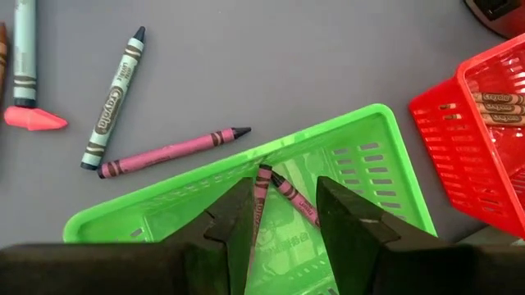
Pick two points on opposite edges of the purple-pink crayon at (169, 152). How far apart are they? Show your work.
Physical size ~ 9.0 cm
Edge pixels: (98, 173), (250, 130)
Apparent size = sqrt((250 - 98)**2 + (173 - 130)**2) = 158 px
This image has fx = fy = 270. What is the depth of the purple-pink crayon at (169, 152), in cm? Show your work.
Depth = focal length * physical size / apparent size = 270 * 9.0 / 158 = 15.4 cm
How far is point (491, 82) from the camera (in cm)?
21.1
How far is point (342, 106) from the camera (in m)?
0.187
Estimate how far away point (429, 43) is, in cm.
20.6
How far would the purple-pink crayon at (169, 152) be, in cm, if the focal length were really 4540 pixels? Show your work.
Depth = focal length * physical size / apparent size = 4540 * 9.0 / 158 = 258.6 cm
